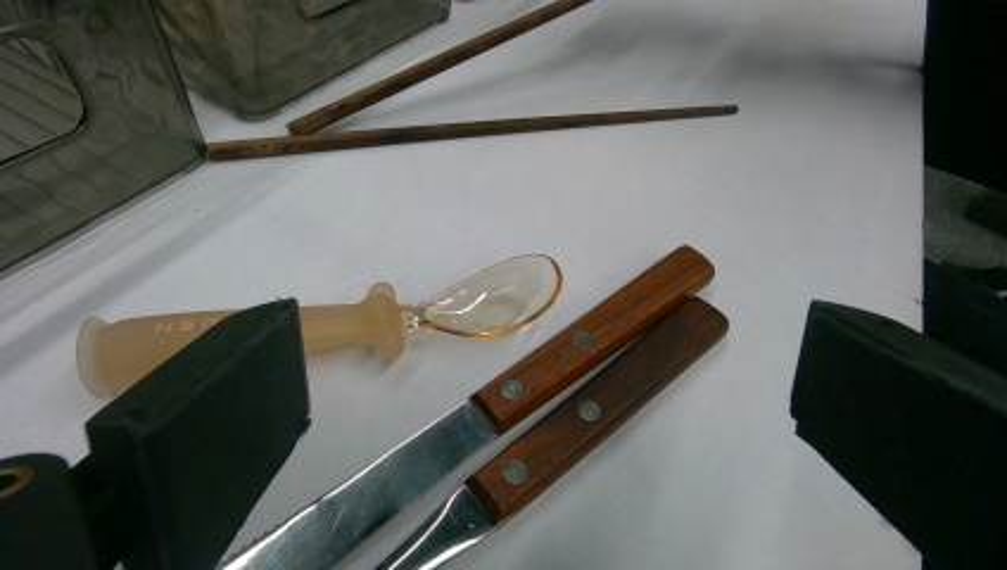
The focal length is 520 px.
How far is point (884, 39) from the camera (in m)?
0.37
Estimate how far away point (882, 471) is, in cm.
7.0
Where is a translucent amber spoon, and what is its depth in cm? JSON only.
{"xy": [497, 300], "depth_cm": 17.3}
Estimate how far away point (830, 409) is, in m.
0.08
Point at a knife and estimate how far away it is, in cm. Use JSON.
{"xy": [542, 454], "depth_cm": 13.1}
